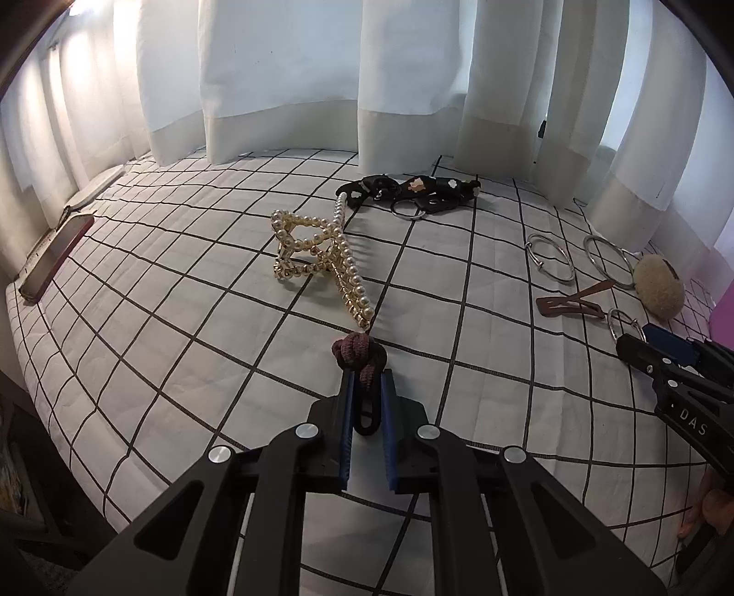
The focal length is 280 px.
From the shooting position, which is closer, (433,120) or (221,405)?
(221,405)

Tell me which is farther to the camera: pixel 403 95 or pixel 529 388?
pixel 403 95

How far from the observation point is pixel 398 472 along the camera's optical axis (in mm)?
63

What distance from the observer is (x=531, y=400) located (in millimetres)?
122

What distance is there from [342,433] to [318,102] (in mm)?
351

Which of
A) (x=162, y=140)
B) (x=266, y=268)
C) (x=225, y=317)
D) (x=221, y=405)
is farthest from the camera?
(x=162, y=140)

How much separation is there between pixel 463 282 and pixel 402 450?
12.5 centimetres

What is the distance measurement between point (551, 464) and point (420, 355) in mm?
91

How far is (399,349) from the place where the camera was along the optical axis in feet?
0.466

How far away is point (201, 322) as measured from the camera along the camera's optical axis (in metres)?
0.148

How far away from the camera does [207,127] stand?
264 mm

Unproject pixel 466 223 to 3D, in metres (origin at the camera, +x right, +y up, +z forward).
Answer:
(0.080, 0.068, 0.211)

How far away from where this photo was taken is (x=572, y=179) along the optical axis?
21.4 centimetres

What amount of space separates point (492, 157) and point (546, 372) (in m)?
0.237

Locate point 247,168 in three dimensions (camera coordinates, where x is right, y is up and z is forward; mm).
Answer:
(-139, 160, 276)

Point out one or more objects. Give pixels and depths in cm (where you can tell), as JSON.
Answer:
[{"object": "dark red phone", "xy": [58, 255]}, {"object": "maroon knot", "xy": [360, 362], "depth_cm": 12.6}, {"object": "metal ring", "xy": [408, 216]}, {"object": "beige fluffy pom-pom", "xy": [658, 287]}, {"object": "brown metal snap clip", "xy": [571, 305], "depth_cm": 15.9}]

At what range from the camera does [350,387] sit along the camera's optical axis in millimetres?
103

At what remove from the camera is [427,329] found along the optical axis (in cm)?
14.9
